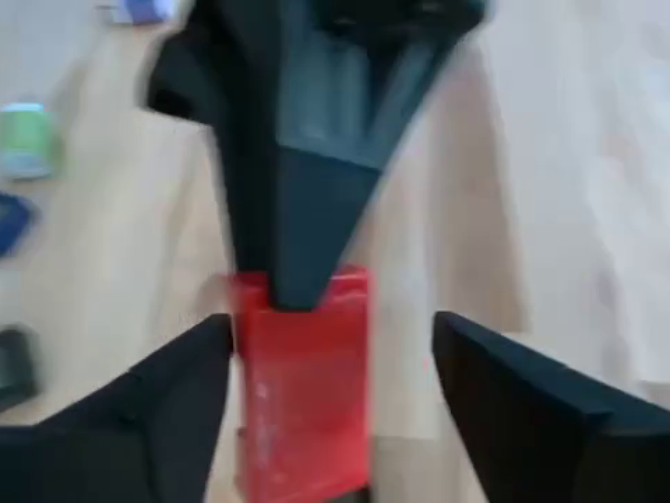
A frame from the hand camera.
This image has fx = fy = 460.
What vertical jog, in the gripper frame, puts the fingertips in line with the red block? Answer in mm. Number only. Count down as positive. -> 3
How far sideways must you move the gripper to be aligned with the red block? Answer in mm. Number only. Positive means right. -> -9
